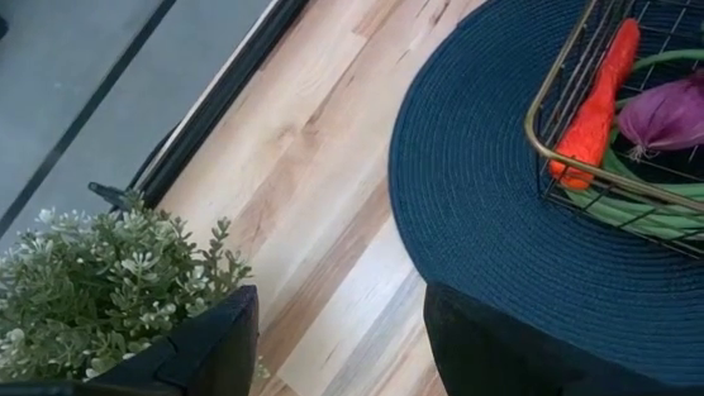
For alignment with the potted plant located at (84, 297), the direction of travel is left.
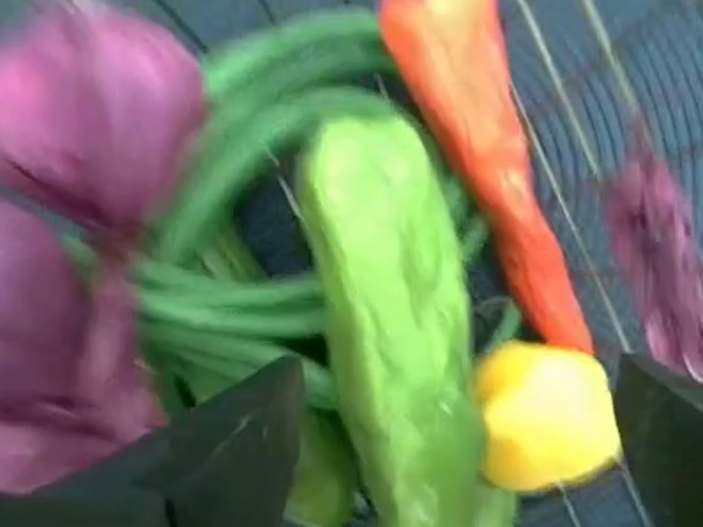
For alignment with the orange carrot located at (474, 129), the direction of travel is right.
